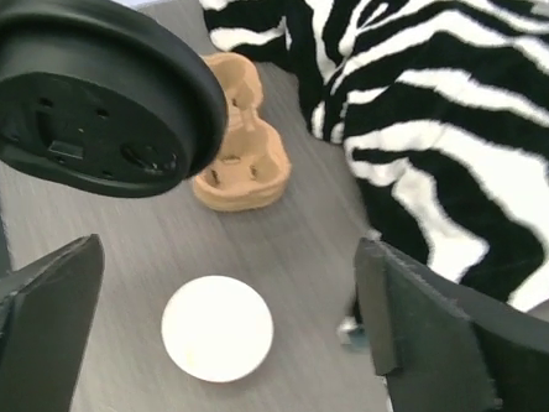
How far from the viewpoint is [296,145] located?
2.064 feet

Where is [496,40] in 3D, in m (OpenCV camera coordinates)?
(0.225, -0.169, 0.503)

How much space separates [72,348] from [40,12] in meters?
0.089

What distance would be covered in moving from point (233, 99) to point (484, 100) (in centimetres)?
29.2

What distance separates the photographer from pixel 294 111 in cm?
65.9

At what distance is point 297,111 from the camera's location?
2.163 ft

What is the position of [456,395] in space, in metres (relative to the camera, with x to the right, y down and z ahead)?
(0.033, 0.035, 0.092)

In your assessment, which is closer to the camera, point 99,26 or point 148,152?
point 99,26

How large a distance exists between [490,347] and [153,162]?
0.116 metres

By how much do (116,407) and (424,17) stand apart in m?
0.502

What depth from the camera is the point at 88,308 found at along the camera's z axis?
13.9 cm

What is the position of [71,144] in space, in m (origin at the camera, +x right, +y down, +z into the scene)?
(-0.067, -0.020, 0.154)

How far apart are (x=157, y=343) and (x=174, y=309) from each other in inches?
3.70

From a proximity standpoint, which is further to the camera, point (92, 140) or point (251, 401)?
point (251, 401)

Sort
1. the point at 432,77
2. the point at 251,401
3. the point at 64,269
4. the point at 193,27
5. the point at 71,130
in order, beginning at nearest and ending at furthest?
the point at 64,269 < the point at 71,130 < the point at 251,401 < the point at 432,77 < the point at 193,27

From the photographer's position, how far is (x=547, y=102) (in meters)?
0.473

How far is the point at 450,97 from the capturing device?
0.482 metres

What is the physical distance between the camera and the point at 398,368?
0.406ft

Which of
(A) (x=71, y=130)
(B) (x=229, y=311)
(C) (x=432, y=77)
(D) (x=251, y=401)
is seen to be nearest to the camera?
(A) (x=71, y=130)

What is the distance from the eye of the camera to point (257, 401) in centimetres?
46.1

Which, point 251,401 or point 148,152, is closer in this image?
point 148,152

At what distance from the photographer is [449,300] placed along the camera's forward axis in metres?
0.100

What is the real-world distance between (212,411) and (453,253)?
27.1 centimetres
